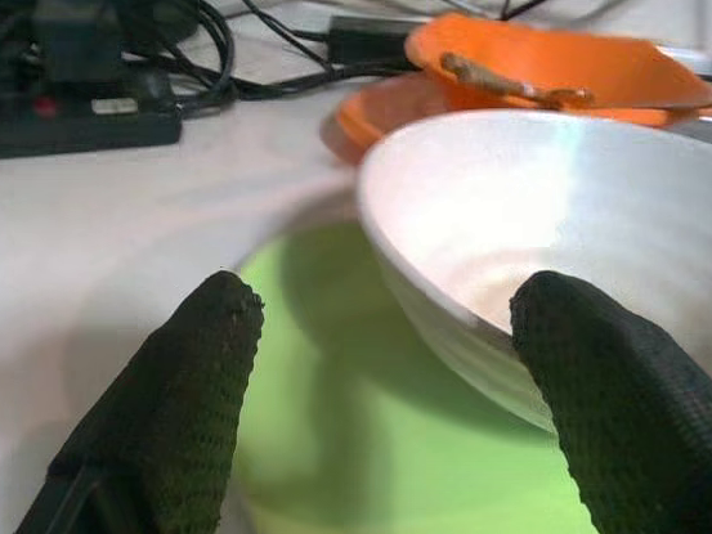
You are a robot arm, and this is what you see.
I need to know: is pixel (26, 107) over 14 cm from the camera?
yep
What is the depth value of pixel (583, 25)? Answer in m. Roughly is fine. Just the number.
0.49
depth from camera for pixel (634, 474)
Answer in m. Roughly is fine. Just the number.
0.06
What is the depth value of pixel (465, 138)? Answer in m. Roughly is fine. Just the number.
0.19
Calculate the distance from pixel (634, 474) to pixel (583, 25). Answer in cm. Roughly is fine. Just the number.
53
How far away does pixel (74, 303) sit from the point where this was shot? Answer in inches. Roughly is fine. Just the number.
8
